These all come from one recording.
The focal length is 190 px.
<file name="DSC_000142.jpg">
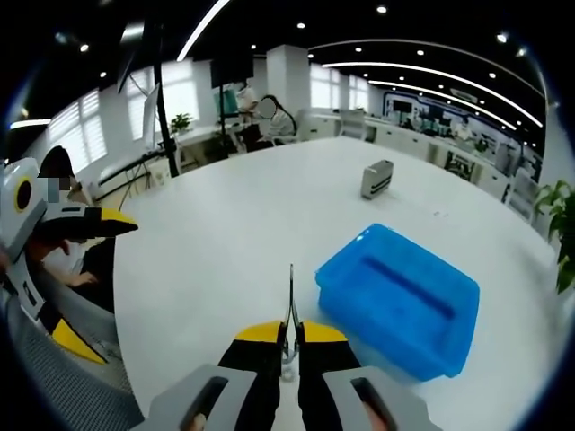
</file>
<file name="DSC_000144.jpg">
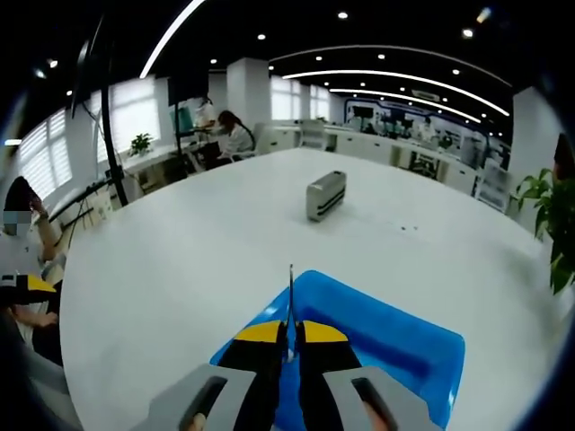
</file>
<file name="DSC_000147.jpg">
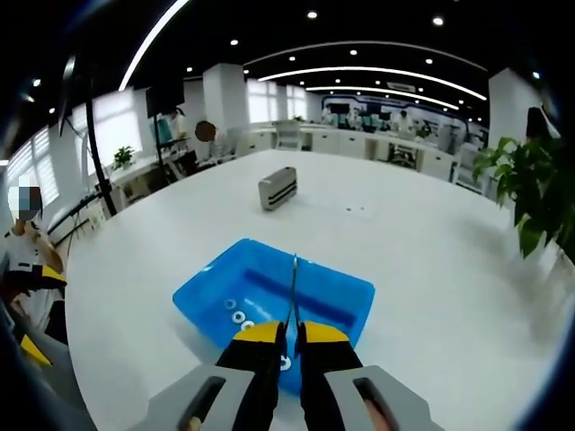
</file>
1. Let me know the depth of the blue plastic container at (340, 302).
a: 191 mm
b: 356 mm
a: 191 mm
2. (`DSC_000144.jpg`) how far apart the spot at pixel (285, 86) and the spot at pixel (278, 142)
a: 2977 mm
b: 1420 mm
a: 2977 mm
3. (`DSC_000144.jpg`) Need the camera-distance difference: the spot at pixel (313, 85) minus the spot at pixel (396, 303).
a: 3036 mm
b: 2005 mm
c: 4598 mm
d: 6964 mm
c: 4598 mm
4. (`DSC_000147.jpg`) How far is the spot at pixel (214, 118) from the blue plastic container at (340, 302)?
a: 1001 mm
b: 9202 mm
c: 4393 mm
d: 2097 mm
c: 4393 mm
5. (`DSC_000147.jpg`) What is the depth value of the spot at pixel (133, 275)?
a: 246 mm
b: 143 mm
a: 246 mm
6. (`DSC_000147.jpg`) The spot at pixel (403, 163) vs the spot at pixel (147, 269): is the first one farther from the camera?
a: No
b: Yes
b: Yes
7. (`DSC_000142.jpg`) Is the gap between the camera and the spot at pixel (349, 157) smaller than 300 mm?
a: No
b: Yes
a: No
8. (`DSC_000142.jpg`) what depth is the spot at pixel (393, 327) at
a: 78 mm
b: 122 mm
b: 122 mm
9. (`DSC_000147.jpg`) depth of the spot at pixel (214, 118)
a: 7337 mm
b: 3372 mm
b: 3372 mm
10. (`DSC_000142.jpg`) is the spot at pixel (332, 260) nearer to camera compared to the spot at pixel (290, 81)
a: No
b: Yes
b: Yes
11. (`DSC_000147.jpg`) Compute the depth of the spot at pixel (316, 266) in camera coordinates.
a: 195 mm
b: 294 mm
a: 195 mm
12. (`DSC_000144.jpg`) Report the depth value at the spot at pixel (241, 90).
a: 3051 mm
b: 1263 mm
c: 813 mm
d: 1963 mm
a: 3051 mm
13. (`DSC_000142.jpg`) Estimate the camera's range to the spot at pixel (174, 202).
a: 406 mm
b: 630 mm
a: 406 mm
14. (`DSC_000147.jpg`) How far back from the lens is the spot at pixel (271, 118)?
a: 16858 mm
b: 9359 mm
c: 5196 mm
c: 5196 mm
